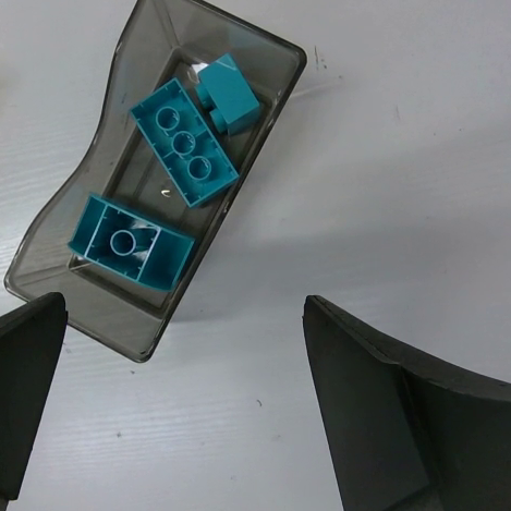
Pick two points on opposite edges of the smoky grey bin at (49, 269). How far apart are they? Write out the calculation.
Real size ≈ 15.7 cm
Edges: (70, 321), (231, 14)
Apparent size = sqrt((231 - 70)^2 + (321 - 14)^2) = 347 px
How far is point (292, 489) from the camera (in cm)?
26.4
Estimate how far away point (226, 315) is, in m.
0.259
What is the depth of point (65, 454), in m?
0.275
